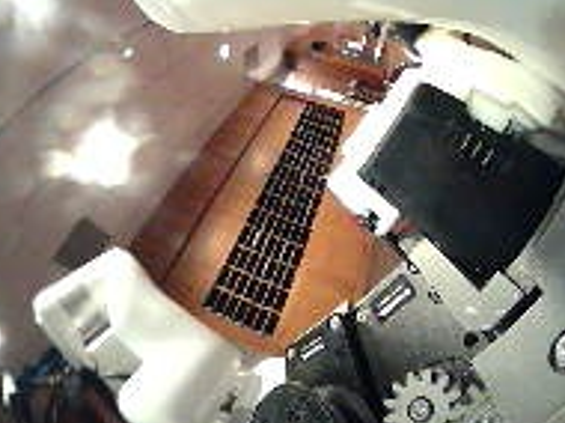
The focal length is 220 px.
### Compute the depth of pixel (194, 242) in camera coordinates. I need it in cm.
roughly 306 centimetres

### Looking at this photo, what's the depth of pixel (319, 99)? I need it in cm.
roughly 419 centimetres

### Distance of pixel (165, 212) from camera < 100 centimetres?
nope

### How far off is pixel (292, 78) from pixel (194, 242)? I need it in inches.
roughly 157 inches

